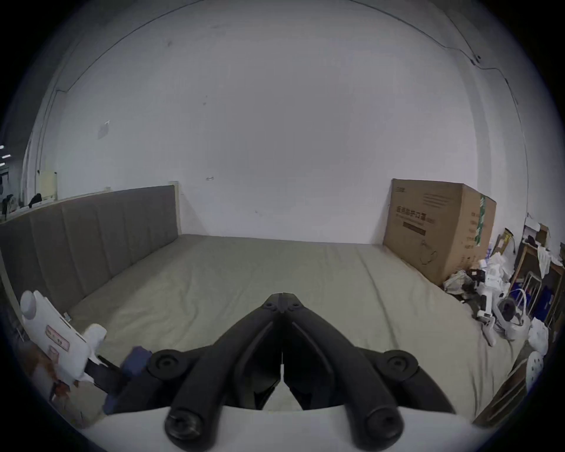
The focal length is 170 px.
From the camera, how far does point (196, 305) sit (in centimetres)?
43.0

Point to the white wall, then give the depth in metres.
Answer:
(274, 122), 0.908 metres

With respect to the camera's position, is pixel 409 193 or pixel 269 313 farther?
pixel 409 193

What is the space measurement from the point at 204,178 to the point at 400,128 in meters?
1.427

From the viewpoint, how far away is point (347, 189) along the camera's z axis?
3.326 feet

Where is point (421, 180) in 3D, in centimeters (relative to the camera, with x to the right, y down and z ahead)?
(79.0, -25.8, 70.9)

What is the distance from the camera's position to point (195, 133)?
3.010 feet

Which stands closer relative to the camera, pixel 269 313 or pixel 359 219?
pixel 269 313

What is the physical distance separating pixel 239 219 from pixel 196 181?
0.399 metres

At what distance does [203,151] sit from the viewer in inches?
37.48

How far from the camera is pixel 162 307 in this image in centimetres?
38.8

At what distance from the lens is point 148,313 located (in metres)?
0.346

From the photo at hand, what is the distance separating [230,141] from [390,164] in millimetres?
1084

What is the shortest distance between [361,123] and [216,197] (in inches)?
42.73

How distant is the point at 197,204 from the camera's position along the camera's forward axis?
1.044m

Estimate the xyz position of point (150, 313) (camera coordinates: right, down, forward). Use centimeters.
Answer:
(-39.0, 25.8, 34.8)

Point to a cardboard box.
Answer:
(437, 226)

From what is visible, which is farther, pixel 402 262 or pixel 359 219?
pixel 359 219

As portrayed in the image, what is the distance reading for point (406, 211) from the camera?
2.820 ft
